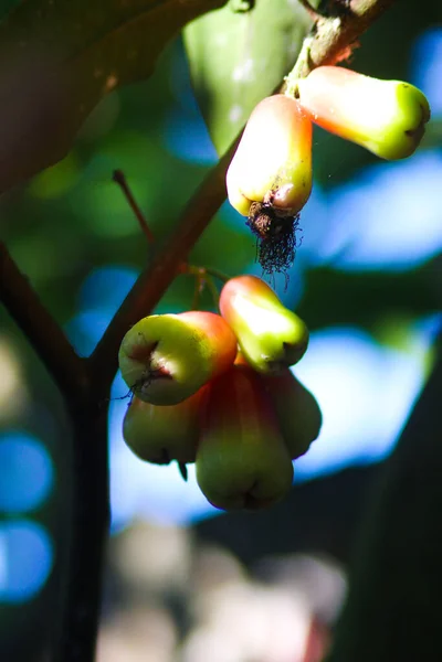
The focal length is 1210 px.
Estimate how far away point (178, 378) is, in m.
0.418
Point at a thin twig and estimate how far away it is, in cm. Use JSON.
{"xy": [161, 268], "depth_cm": 45.3}
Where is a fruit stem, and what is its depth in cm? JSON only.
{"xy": [133, 204], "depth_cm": 49.6}
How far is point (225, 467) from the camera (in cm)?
43.7
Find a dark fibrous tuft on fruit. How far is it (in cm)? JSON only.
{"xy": [274, 241], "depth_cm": 41.5}
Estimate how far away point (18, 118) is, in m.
0.475
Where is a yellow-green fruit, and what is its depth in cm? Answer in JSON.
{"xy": [241, 445], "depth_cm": 44.1}
